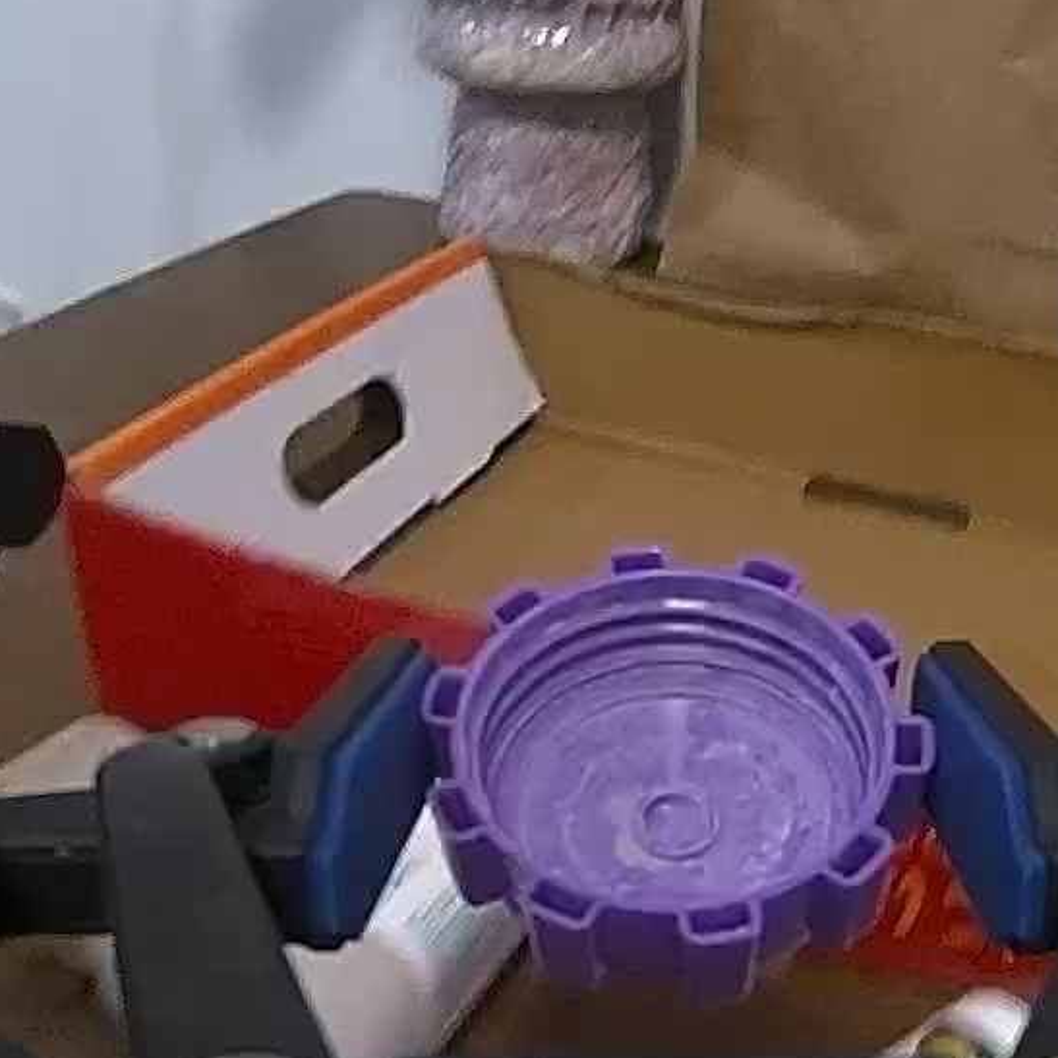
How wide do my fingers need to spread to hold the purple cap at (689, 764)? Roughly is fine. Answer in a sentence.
From the image, the width of the purple cap at (689, 764) is estimated at 0.05 meters.
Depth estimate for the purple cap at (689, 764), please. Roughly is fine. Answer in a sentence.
Along the camera's viewing axis, the purple cap at (689, 764) is 0.15 meters out.
